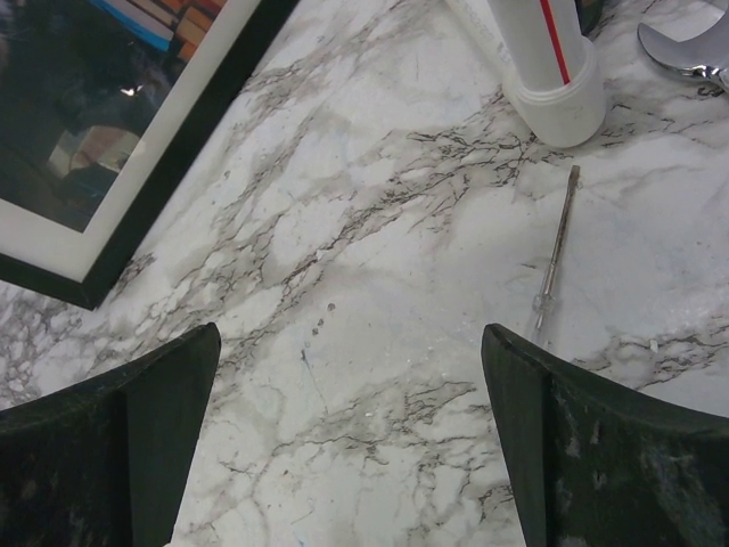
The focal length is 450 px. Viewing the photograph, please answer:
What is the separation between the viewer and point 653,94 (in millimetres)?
205

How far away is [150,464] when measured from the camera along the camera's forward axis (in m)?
0.103

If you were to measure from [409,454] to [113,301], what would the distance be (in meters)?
0.331

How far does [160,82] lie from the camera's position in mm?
363

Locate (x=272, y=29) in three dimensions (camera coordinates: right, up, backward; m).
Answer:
(-0.081, 0.211, -0.377)

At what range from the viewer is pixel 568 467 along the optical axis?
86 mm

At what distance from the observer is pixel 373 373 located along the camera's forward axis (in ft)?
0.820

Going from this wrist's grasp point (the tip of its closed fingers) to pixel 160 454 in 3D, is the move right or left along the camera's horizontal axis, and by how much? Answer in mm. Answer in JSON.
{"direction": "left", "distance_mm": 44}

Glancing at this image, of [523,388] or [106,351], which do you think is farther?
[106,351]

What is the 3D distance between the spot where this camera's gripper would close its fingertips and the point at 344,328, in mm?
119

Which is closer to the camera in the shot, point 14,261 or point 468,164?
point 468,164

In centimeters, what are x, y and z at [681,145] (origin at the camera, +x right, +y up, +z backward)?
(13.8, 5.8, -19.4)

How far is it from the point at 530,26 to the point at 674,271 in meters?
0.115

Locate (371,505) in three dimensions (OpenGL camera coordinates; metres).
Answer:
(0.002, -0.119, -0.232)

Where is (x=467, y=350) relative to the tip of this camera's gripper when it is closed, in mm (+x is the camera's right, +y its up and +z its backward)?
(56, -17, -75)

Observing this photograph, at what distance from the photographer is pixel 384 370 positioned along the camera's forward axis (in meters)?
0.246

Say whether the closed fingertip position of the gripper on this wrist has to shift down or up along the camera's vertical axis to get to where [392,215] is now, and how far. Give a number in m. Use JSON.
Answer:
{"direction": "up", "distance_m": 0.056}

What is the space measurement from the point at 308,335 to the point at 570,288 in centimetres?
15.5

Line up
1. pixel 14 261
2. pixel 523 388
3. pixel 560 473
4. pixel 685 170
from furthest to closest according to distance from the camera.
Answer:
pixel 14 261 → pixel 685 170 → pixel 523 388 → pixel 560 473

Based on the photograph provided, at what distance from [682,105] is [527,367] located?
0.169m

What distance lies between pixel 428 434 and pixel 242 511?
13.8 cm

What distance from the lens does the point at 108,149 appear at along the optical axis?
0.371m

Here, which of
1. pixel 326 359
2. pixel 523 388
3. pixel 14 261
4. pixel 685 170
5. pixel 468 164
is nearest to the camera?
pixel 523 388

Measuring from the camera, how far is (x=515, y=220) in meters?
0.227

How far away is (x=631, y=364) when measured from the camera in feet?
0.606

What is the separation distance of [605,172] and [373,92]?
0.162 metres
